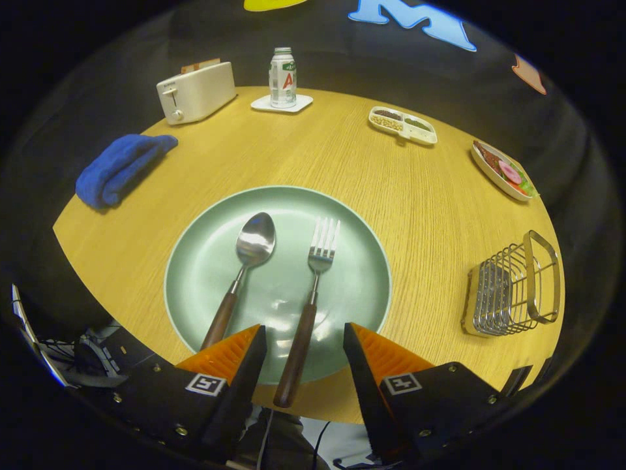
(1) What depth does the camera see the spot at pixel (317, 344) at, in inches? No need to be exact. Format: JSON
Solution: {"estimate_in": 6}
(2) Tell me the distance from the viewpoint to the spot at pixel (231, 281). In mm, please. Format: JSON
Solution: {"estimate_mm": 184}
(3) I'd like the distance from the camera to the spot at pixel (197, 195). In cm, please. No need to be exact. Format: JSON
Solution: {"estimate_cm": 26}
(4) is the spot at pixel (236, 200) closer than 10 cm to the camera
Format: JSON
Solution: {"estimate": false}
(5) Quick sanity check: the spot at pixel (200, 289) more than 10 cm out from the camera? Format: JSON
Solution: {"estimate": true}
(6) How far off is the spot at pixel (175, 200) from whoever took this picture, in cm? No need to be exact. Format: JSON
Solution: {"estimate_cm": 25}
